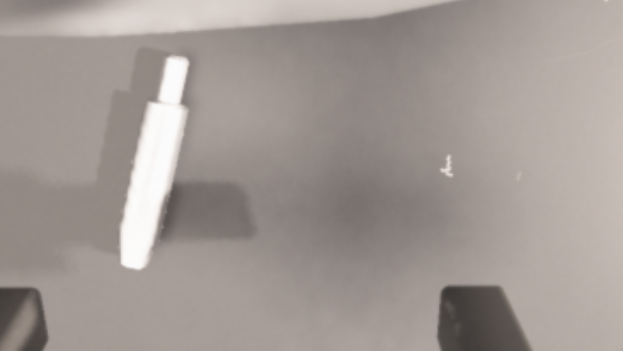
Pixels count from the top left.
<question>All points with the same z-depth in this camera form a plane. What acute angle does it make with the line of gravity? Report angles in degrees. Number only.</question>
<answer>79</answer>
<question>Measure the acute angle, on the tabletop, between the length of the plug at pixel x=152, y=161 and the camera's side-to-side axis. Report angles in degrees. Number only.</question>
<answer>76</answer>
